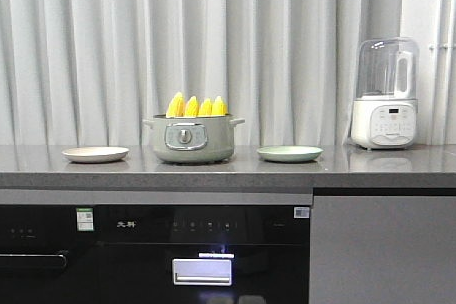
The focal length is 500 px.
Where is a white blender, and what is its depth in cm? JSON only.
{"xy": [384, 105], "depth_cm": 161.7}
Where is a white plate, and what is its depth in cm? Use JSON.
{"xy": [84, 154], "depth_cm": 143.2}
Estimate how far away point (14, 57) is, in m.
1.86
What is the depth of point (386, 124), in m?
1.63
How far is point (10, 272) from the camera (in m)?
1.38
